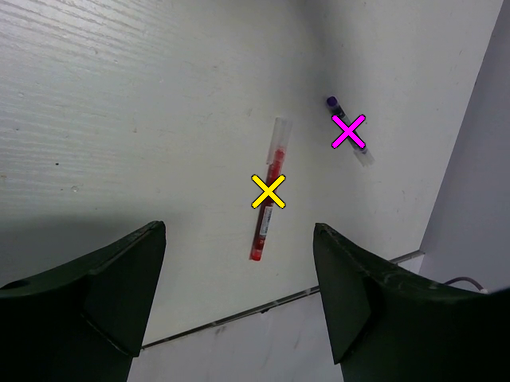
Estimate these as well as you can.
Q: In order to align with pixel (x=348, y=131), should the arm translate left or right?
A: From what I can see, right.
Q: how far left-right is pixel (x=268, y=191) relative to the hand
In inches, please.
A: 0.9 inches to the right, roughly.
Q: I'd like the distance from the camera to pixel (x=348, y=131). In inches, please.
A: Estimated at 14.3 inches.
